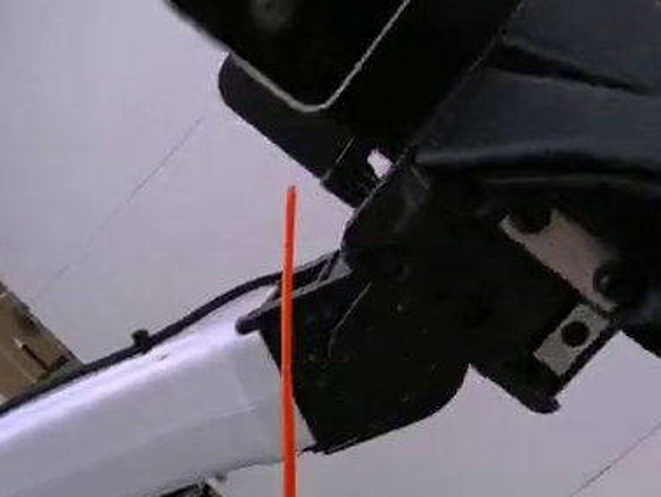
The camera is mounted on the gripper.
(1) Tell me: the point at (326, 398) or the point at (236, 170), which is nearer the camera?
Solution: the point at (326, 398)
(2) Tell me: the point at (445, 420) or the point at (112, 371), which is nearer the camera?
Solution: the point at (112, 371)
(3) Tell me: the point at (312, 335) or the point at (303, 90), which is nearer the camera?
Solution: the point at (303, 90)
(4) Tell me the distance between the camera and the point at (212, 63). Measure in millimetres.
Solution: 753 mm
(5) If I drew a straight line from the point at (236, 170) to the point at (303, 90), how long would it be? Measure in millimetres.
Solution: 635 mm
